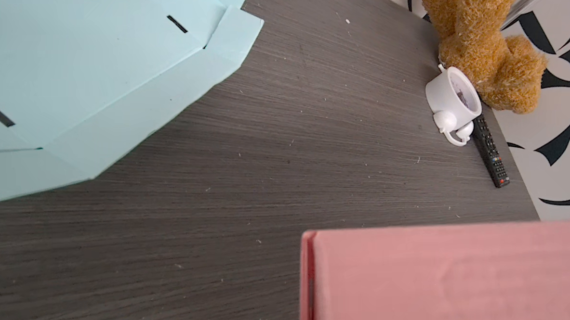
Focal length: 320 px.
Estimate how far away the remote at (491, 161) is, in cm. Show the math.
Real size ≈ 12.0 cm
Edge pixels: (474, 118), (502, 186)
Size in the image = √((502 - 474)² + (186 - 118)²) = 74 px
Depth = focal length × real size / size in the image = 320 × 12.0 / 74 = 51.9 cm
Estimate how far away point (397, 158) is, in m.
0.41
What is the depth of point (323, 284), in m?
0.07
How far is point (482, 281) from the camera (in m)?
0.07
